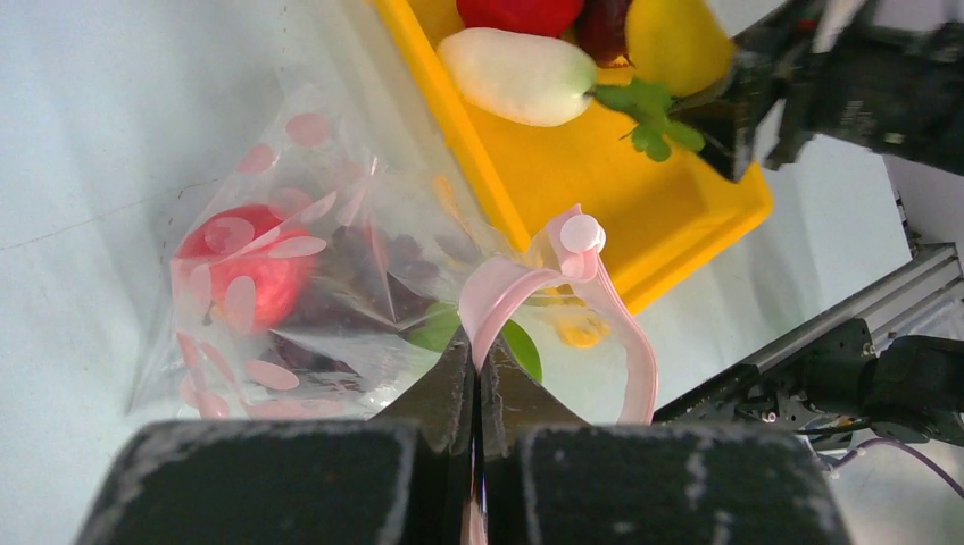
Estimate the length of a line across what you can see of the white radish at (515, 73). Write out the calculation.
Physical span: about 6.3 cm
Edges: (508, 118), (522, 34)
Span in the image = sqrt((522 - 508)^2 + (118 - 34)^2) = 85 px
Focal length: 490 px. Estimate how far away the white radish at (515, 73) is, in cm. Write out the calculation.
Distance = focal length * physical span / span in the image = 490 * 6.3 / 85 = 36.3 cm
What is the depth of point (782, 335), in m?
0.53
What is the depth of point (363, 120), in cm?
37.7
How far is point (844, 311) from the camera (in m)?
0.56
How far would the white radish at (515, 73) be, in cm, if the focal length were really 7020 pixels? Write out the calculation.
Distance = focal length * physical span / span in the image = 7020 * 6.3 / 85 = 520.3 cm
